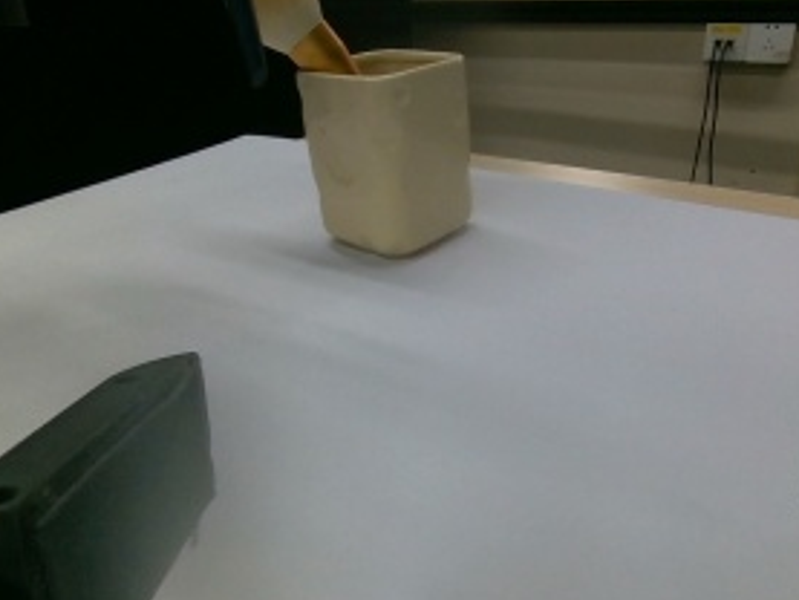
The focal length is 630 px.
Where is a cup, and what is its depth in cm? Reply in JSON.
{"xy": [387, 113], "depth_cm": 33.9}
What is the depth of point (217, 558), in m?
0.21
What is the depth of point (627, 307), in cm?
32.3
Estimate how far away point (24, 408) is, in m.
0.28
